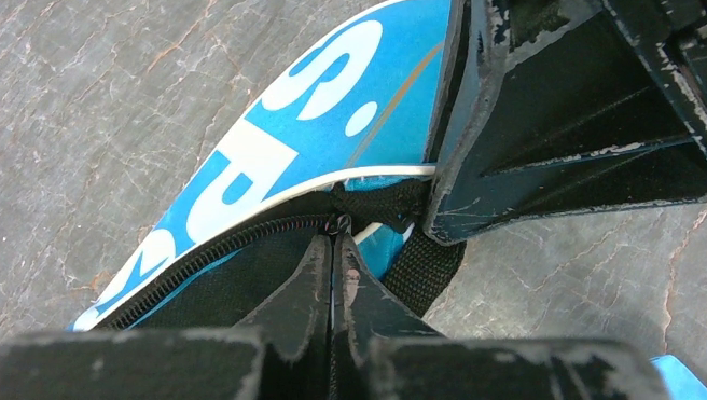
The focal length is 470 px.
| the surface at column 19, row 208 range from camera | 35.2 cm |
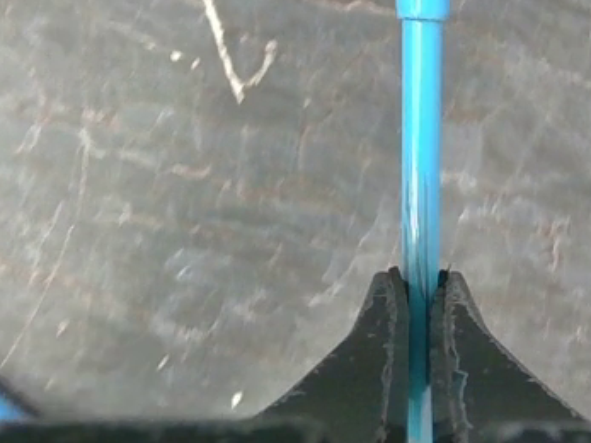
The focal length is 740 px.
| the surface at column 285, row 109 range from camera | 29.0 cm |
